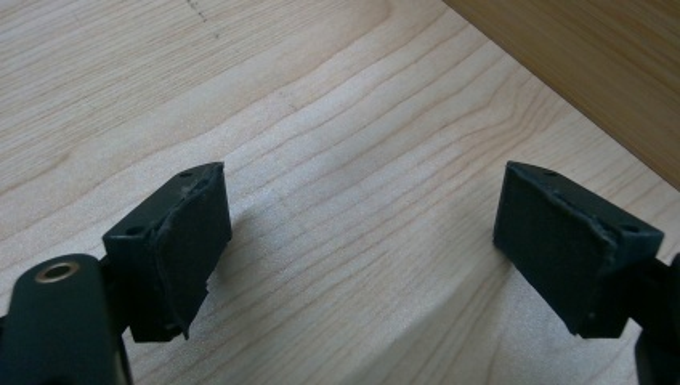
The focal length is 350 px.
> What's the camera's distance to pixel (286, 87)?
12.3 cm
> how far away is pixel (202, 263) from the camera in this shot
7.6 cm
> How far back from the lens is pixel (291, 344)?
8.9 cm
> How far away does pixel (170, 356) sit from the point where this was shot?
8.7 cm
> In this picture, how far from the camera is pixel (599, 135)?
11.6 cm
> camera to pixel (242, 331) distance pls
9.0 cm
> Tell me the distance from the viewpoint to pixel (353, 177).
10.8 cm
